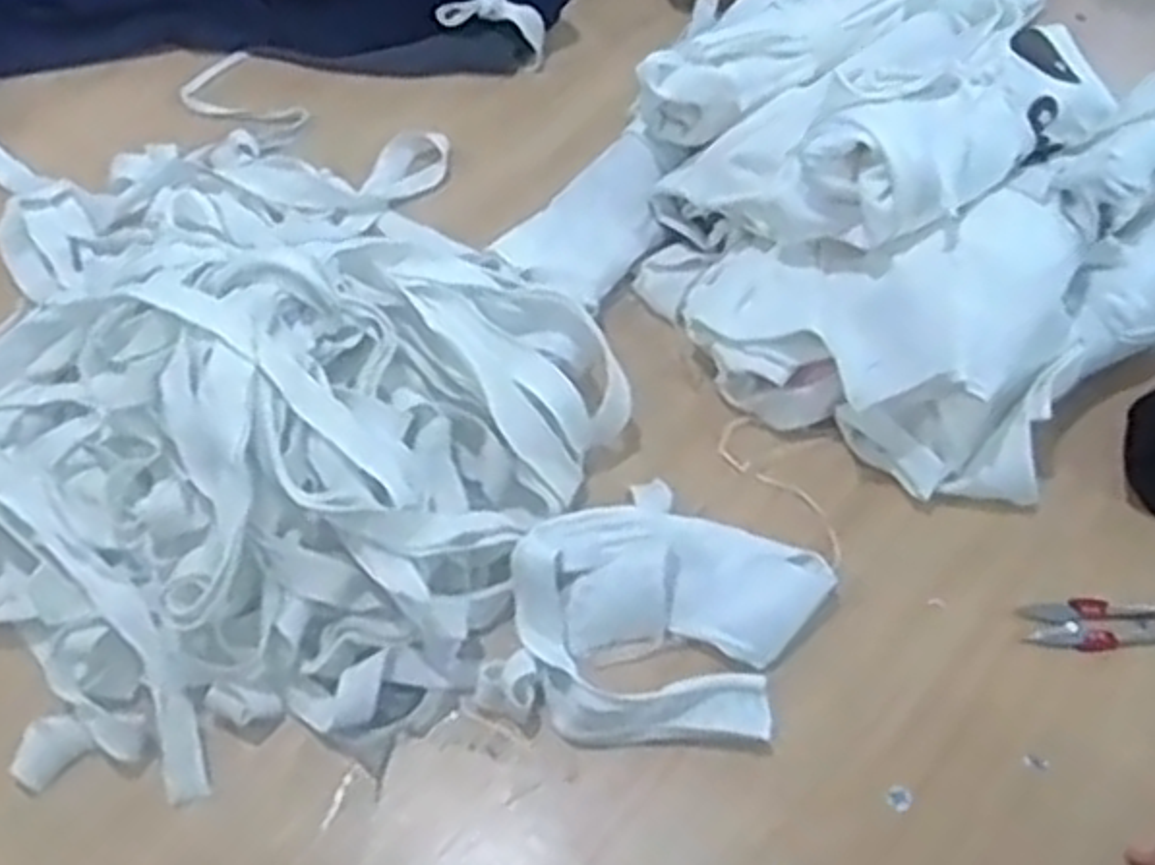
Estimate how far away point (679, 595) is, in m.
0.607
